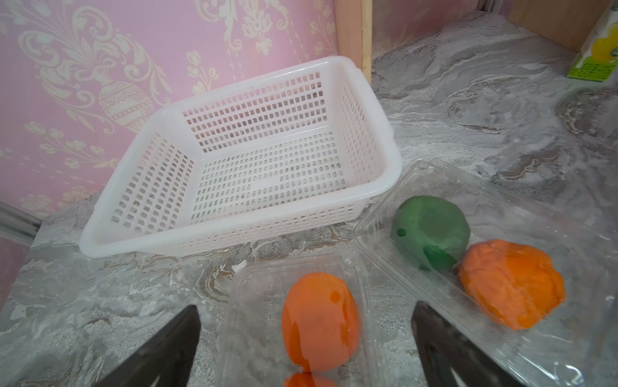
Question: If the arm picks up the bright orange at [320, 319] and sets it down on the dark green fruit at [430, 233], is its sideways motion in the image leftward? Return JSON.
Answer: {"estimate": "no"}

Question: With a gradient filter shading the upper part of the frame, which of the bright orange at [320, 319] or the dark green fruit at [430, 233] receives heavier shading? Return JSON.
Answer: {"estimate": "the dark green fruit"}

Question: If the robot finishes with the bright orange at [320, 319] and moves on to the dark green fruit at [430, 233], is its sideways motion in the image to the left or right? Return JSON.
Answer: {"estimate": "right"}

